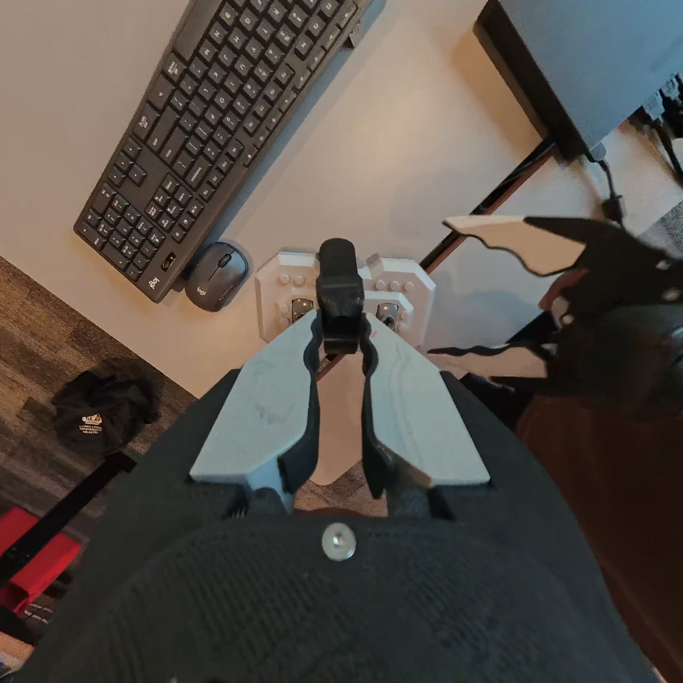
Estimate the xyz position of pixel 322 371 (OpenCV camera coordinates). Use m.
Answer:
(-0.030, 0.047, 0.451)

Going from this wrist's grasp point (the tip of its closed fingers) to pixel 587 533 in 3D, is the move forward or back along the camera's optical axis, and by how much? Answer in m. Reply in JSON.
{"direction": "forward", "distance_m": 0.162}

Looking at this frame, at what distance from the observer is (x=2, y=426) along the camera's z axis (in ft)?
4.648

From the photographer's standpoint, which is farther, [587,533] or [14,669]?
[14,669]

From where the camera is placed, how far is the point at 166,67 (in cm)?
30.6

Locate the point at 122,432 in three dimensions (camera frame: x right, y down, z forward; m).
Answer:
(-0.905, 0.374, 1.183)

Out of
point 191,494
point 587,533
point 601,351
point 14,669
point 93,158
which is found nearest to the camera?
point 191,494

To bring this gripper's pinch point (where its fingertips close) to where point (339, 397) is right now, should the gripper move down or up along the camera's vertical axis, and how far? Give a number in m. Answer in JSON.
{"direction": "down", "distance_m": 0.105}

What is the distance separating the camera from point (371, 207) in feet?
1.206

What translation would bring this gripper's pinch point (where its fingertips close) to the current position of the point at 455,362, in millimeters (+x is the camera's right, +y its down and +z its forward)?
(99, 33, 98)

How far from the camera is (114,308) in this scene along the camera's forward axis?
0.417 m

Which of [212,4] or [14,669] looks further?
[14,669]

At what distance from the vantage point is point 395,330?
0.172 m

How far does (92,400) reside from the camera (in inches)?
41.02

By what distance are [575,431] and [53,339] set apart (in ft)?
5.901

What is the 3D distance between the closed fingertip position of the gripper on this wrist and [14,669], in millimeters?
1511

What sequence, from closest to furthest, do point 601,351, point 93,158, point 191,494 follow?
point 191,494 → point 601,351 → point 93,158

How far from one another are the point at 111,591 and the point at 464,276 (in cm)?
42.4

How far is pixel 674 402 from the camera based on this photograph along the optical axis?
0.094 m

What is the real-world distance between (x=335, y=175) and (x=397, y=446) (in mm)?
369

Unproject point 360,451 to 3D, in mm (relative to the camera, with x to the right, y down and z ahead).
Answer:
(34, 191, 496)

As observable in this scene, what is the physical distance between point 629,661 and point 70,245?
0.565m

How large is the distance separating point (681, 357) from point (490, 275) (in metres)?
0.334

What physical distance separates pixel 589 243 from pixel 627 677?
0.640 ft

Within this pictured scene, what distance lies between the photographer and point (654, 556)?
255 millimetres

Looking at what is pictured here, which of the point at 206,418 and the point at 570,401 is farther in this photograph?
the point at 570,401

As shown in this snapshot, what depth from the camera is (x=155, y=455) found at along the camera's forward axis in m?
0.068
